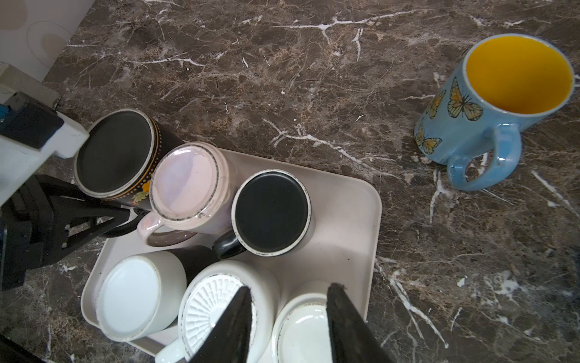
1. how far is pixel (109, 279) from pixel (129, 14) in real life
[A] 27.4 cm
[B] 58.1 cm
[C] 261.1 cm
[D] 123.2 cm
[B] 58.1 cm
2. Find the distance between pixel (223, 186) and the camera.
[A] 4.7 cm
[B] 19.2 cm
[C] 9.5 cm
[D] 38.8 cm
[B] 19.2 cm
3. Compute the depth of pixel (442, 62) in camera coordinates.
[A] 20.3 cm
[B] 32.4 cm
[B] 32.4 cm
4. closer to camera: pixel (129, 14) or pixel (320, 313)?
[A] pixel (129, 14)
[B] pixel (320, 313)
[B] pixel (320, 313)
5. How far back from the lens is pixel (249, 100)?
[A] 18.5 cm
[B] 35.8 cm
[B] 35.8 cm
6. What is the depth value of pixel (109, 279)?
[A] 19.5 cm
[B] 39.9 cm
[A] 19.5 cm
7. How far does the camera sit from pixel (363, 154)?
[A] 11.4 cm
[B] 48.7 cm
[C] 18.5 cm
[D] 30.0 cm
[D] 30.0 cm
